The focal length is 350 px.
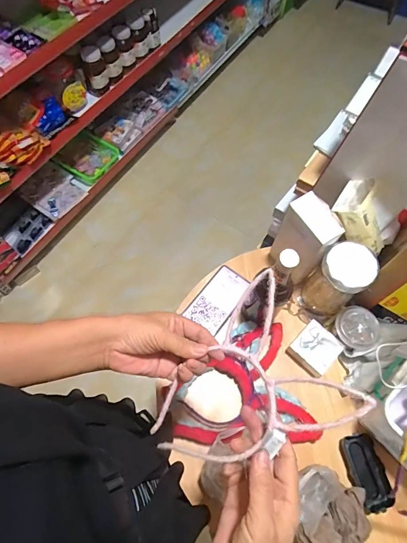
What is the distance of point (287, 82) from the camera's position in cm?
184.8

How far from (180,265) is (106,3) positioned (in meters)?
0.94

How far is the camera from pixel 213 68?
1867 millimetres

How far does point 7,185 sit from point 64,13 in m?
0.57

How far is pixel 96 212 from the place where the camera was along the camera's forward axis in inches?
60.11

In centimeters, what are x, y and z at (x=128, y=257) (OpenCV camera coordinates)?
(-31.9, -5.8, 148.3)

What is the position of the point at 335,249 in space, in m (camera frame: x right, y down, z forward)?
(0.223, -0.038, 0.587)

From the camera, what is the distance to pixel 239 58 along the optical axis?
6.751 ft

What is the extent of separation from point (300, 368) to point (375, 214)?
0.30m

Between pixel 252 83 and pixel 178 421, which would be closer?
pixel 178 421

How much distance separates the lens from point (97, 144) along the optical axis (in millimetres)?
1530

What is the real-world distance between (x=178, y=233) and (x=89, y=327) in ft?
3.85

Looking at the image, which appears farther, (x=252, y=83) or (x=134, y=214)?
(x=252, y=83)

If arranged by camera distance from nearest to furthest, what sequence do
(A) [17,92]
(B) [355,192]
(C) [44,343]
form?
1. (C) [44,343]
2. (B) [355,192]
3. (A) [17,92]

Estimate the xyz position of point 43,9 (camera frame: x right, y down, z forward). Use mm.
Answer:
(-496, -813, 1072)

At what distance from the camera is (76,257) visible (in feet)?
4.82

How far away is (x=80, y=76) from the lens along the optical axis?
129.6cm

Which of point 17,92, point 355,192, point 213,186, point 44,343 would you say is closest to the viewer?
point 44,343

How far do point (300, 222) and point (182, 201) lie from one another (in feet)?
3.46

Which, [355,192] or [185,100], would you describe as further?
[185,100]

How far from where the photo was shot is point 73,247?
4.843 feet

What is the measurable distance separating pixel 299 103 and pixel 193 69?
578 millimetres

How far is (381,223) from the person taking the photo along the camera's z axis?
1.944ft
